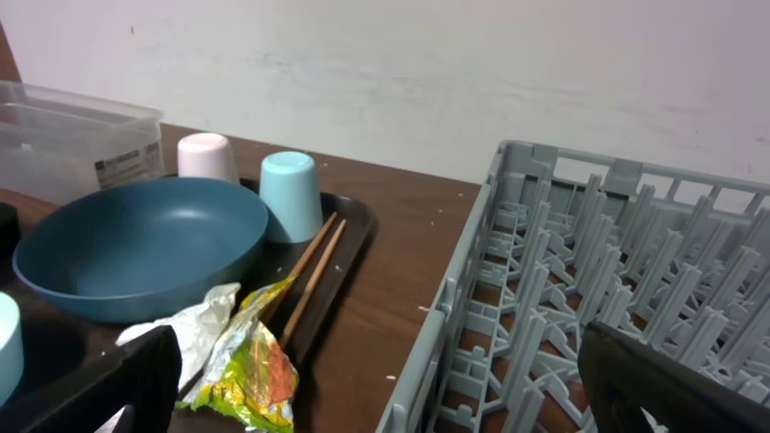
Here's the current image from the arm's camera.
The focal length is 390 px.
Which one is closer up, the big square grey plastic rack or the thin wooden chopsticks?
the big square grey plastic rack

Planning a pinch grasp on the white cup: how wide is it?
6.2 centimeters

